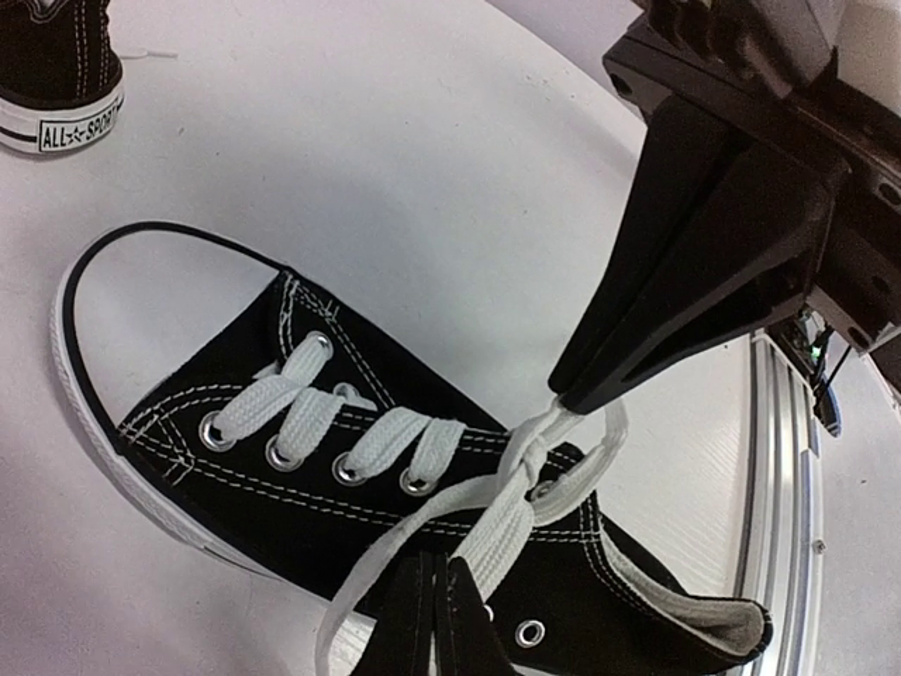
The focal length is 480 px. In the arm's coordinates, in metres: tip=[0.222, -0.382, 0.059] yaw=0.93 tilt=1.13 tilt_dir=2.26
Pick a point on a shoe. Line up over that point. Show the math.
Shoe: pixel (245, 407)
Going straight down, the gripper lands at: (359, 588)
Offset right in the picture ≈ -0.045 m
Offset up in the picture ≈ 0.034 m
Picture right, in the arm's axes = (cos(yaw), sin(yaw)) = (cos(0.93), sin(0.93)) = (0.598, 0.802)
Picture up, in the arm's axes = (-sin(yaw), cos(yaw)) = (-0.802, 0.598)
Move = offset right · picture right + offset up · picture up = -0.045 · (0.598, 0.802) + 0.034 · (-0.802, 0.598) = (-0.054, -0.016) m
Target = tip + move = (0.222, -0.382) + (-0.054, -0.016) = (0.168, -0.398) m
Length of the move = √((-0.054)² + (-0.016)²) = 0.056 m
Lined up to begin with (within 0.02 m)? 0.056 ≥ 0.02, so no
